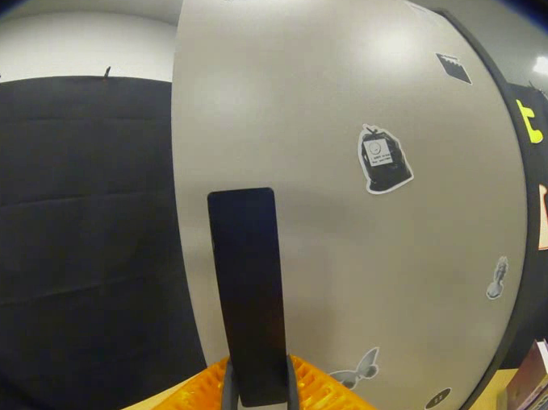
1. I'm trying to tell which is farther from the camera, the light grey cabinet door at [348, 215] or the black door handle at [247, 296].
the light grey cabinet door
2. how far the light grey cabinet door at [348, 215] from the black door handle at [247, 296]
0.086 metres
3. From the camera's point of view, which is nearer: the spot at [325, 345] or the spot at [156, 329]?
the spot at [325, 345]
4. What distance is the spot at [171, 356] from the camera at?
0.932 metres
5. How far into the scene is the spot at [135, 253], counting from the camera?
0.940 metres
6. Distance between the spot at [171, 356] and the spot at [353, 280] please
1.167 metres
7. Tell me if the spot at [353, 280] is beyond 0.06 metres from the camera. Write 1 for yes and 0 for no.
1
8. From the camera's point of view, is the spot at [257, 134] more than 0.21 metres away? Write 1 for yes and 0 for no.
0
